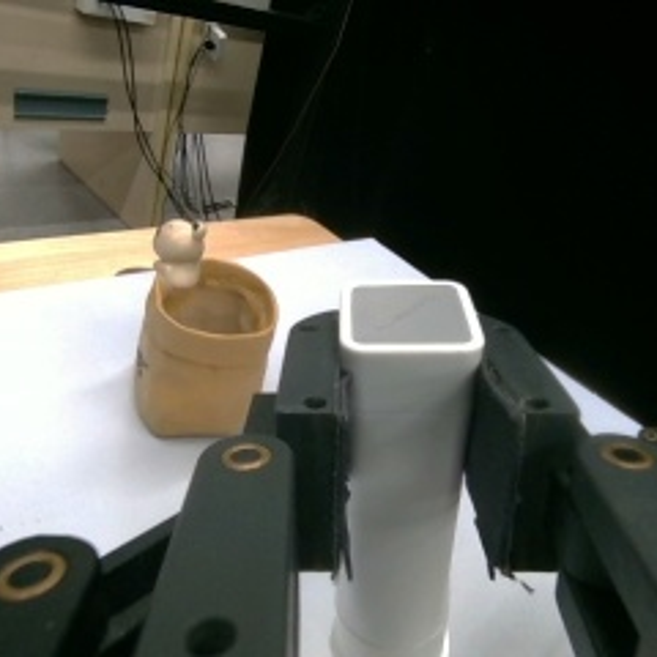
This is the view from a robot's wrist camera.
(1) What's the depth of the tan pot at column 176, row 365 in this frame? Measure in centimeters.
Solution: 29.2 cm
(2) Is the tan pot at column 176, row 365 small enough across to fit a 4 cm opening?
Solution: no
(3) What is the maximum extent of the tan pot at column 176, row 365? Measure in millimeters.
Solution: 98 mm
